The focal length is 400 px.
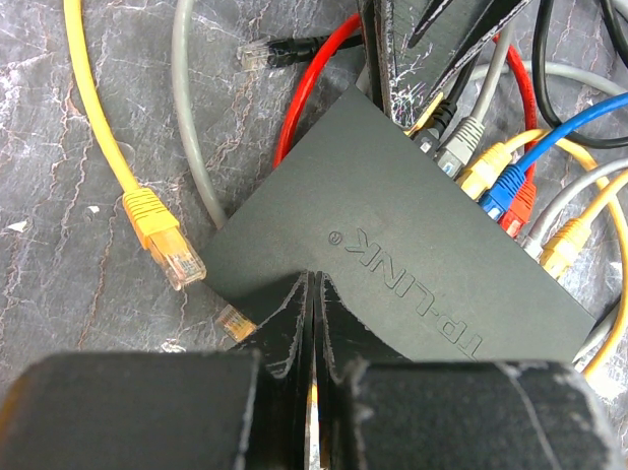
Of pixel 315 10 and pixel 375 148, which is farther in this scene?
pixel 315 10

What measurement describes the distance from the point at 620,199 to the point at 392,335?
0.19m

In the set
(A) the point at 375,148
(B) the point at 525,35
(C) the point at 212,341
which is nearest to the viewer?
(A) the point at 375,148

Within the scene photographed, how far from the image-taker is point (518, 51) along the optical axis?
0.22 m

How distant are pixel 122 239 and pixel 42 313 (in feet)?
0.14

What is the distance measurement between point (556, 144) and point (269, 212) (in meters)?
0.18

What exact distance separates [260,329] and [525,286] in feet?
0.45

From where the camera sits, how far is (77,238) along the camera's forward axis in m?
0.17

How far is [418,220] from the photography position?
165 mm

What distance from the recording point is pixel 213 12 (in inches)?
7.12

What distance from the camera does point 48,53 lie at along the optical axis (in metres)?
0.17

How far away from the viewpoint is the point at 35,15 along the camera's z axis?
0.537 ft

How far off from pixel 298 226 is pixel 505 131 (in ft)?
0.47

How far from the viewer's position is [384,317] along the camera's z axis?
0.16m

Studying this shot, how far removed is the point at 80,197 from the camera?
0.551ft

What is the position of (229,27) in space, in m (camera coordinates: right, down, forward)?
(-0.039, -0.096, 0.183)

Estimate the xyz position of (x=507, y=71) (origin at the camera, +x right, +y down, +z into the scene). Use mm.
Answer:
(107, -90, 216)

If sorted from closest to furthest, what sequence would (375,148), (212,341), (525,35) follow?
(375,148) → (212,341) → (525,35)

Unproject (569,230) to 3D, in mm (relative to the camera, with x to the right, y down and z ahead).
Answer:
(129, -2, 197)

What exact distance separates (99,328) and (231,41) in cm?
14.1

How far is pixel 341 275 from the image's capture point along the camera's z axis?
0.16 m

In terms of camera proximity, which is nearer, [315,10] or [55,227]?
[55,227]

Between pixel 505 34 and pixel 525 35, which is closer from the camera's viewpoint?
pixel 505 34
